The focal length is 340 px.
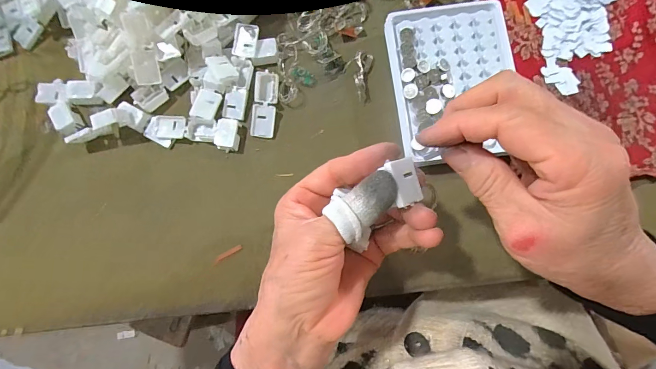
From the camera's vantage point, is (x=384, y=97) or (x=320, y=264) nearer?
(x=320, y=264)

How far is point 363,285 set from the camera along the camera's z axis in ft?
0.694

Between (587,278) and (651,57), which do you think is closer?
(587,278)

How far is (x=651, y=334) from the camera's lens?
0.799 feet

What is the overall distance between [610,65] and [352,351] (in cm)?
32.1

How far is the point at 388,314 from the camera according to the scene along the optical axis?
1.009 feet

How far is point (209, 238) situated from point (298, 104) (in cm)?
14.0

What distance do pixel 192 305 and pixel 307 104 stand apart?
0.195 metres

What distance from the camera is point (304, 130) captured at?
0.299 meters

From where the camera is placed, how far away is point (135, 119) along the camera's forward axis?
299mm

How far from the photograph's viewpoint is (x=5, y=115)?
325 mm

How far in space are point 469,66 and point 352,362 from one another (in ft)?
0.860

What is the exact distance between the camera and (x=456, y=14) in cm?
28.5

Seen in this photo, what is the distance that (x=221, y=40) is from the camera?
30.5 centimetres

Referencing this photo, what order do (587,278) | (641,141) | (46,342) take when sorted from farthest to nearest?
(46,342)
(641,141)
(587,278)

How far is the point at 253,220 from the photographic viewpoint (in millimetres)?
288

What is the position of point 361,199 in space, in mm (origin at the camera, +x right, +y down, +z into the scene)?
(19, 8, 191)

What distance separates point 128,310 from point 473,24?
37.0cm

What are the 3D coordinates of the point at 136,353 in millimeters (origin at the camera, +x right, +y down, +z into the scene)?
(-539, 476, 959)

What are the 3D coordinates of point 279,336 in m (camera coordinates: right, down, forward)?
(-0.028, 0.087, 0.195)

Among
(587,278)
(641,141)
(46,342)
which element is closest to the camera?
(587,278)

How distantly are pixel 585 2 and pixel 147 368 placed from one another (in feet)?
3.881

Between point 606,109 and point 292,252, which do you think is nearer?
point 292,252
